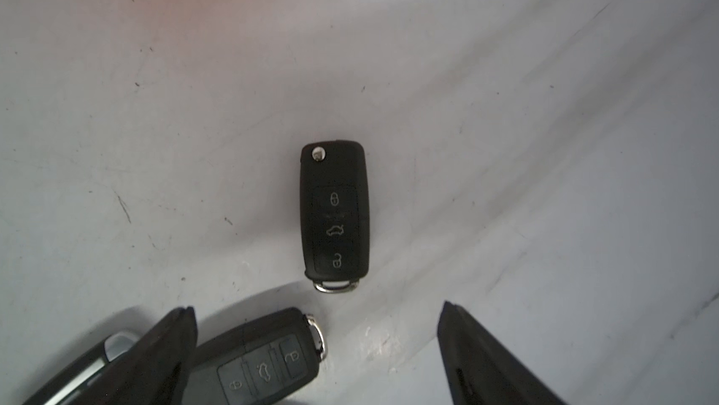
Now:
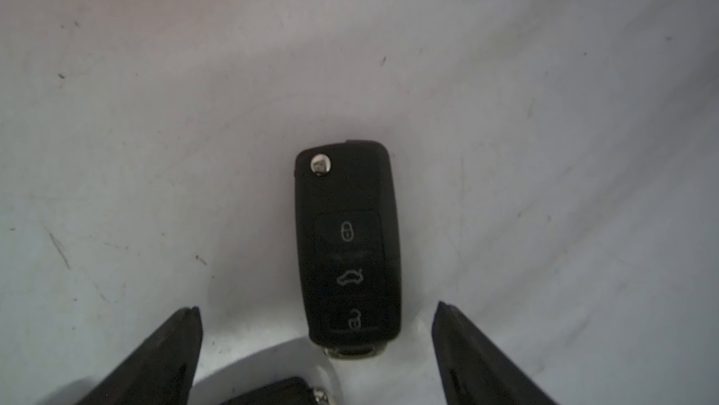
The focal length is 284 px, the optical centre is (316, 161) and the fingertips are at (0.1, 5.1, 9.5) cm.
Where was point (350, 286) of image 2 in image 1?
[334, 236]
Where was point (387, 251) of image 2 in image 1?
[361, 214]
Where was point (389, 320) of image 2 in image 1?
[360, 262]
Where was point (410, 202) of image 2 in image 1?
[378, 187]
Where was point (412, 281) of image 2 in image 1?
[378, 243]
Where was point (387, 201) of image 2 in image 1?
[362, 181]
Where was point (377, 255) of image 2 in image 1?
[353, 216]
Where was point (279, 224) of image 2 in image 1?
[286, 196]
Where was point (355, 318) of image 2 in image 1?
[337, 260]
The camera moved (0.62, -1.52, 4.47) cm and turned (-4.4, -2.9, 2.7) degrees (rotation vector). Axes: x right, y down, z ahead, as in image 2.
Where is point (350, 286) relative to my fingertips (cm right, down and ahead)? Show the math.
In image 1: (334, 236)
Lens distortion: small
With the camera's turn undone = (334, 236) rotated by (4.4, 2.9, -2.7) degrees = (351, 212)
Disparity in y = 212 − 286 = -74 px
Pixels from centre = 212 − 161 = 51 px
Depth = (focal length × move down − pixels from centre × move ahead) ÷ disparity = (284 × (-1.52) − 51 × 4.47) ÷ (-74) = (-431.68 − 227.97) ÷ (-74) = -659.65 ÷ (-74) = 8.9 cm
Right of the camera ≈ 1.1 cm
Down from the camera ≈ 3.6 cm
Offset = (right, down, depth) − fingertips = (1.1, 3.6, 8.9) − (0.1, 5.1, 9.5) = (1.0, -1.5, -0.6) cm
If I closed now, would that point be between the fingertips? maybe
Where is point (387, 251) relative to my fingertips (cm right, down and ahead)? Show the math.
In image 1: (361, 214)
Lens distortion: small
With the camera's turn undone = (361, 214) rotated by (4.4, 2.9, -2.7) degrees = (377, 190)
Disparity in y = 190 − 251 = -61 px
Pixels from centre = 190 − 161 = 29 px
Depth = (focal length × move down − pixels from centre × move ahead) ÷ disparity = (284 × (-1.52) − 29 × 4.47) ÷ (-61) = (-431.68 − 129.63) ÷ (-61) = -561.31 ÷ (-61) = 9.2 cm
Right of the camera ≈ 2.3 cm
Down from the camera ≈ 2.7 cm
Offset = (right, down, depth) − fingertips = (2.3, 2.7, 9.2) − (0.1, 5.1, 9.5) = (2.2, -2.4, -0.3) cm
If I closed now, would that point be between the fingertips? no
